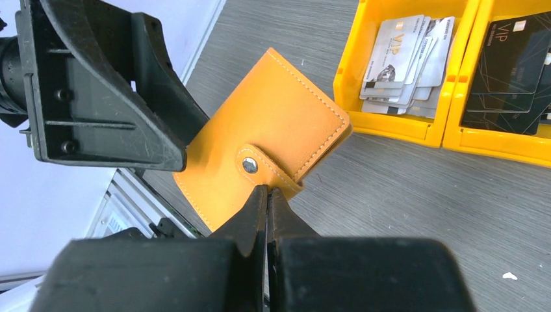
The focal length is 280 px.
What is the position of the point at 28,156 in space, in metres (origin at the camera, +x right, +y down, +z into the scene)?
(-0.452, -0.006, 0.514)

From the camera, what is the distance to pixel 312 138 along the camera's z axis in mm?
143

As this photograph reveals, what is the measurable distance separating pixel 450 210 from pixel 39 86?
0.37 metres

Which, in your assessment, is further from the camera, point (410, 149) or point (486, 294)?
point (410, 149)

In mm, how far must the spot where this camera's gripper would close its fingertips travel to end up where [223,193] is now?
28

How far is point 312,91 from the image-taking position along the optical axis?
0.465 ft

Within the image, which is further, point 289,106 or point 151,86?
point 151,86

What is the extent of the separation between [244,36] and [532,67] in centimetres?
42.0

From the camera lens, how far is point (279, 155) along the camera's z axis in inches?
5.86

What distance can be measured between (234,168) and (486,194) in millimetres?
285

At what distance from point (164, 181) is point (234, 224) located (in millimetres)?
516

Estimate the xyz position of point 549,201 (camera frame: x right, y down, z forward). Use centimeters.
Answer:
(26.8, 4.0, 26.9)

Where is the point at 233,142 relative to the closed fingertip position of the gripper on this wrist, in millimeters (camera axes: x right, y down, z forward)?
(-19, -28, 10)

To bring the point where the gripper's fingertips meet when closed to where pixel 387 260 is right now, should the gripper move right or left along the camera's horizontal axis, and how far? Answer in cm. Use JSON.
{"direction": "right", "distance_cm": 1.6}

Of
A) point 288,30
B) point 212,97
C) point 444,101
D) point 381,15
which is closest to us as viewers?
point 444,101

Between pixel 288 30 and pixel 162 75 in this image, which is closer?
pixel 162 75

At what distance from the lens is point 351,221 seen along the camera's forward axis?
36.1 cm

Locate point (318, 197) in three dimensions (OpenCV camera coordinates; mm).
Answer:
(64, 52, 391)

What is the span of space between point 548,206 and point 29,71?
0.43 meters

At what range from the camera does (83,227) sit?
2.146 feet

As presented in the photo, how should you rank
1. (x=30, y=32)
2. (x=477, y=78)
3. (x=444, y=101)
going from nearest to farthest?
1. (x=30, y=32)
2. (x=444, y=101)
3. (x=477, y=78)

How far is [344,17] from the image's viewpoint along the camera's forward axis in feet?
1.39

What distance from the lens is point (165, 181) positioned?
562mm

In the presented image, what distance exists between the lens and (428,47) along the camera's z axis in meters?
0.32

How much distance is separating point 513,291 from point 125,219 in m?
0.64

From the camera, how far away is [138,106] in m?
0.15

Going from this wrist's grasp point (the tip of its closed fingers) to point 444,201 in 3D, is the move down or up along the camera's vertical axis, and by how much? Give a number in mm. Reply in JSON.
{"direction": "down", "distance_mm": 29}
